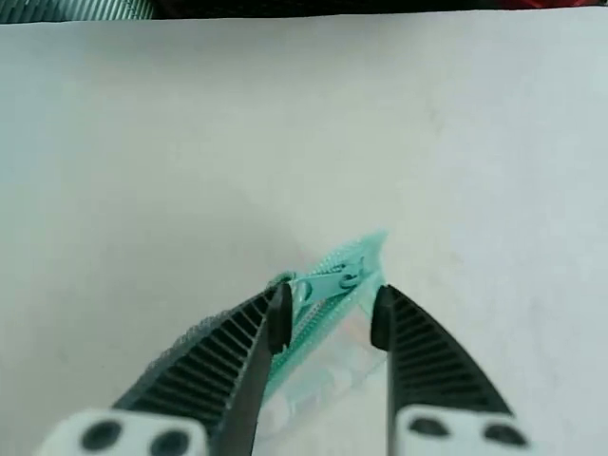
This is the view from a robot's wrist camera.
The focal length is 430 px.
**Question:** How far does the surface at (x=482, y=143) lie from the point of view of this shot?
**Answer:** About 0.377 m from the camera.

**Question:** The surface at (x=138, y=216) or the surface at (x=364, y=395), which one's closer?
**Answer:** The surface at (x=364, y=395) is nearer the lens.

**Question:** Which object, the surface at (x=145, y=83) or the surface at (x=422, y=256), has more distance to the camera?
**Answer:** The surface at (x=145, y=83) is further away.

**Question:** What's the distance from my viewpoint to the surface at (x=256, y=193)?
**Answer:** Maybe 0.383 m.

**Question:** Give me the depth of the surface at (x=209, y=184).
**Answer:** 0.389 m from the camera.

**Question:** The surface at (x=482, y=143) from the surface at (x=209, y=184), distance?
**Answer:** approx 0.245 m

